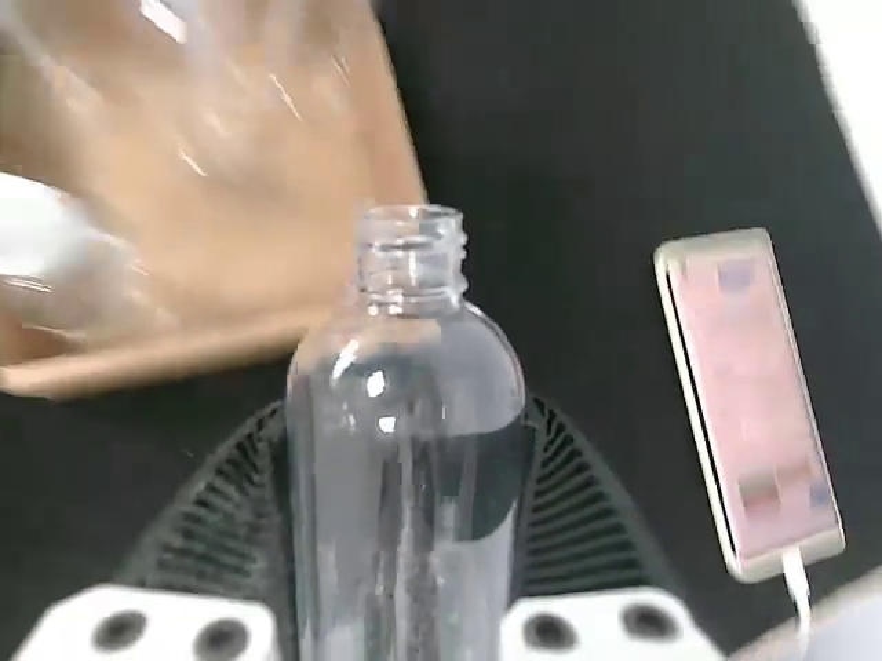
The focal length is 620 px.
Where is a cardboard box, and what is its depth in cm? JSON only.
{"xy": [207, 274], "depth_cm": 26.4}
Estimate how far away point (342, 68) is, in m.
0.29
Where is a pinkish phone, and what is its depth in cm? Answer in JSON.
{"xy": [743, 400], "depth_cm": 32.9}
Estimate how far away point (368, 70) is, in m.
0.28
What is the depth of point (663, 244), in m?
0.33
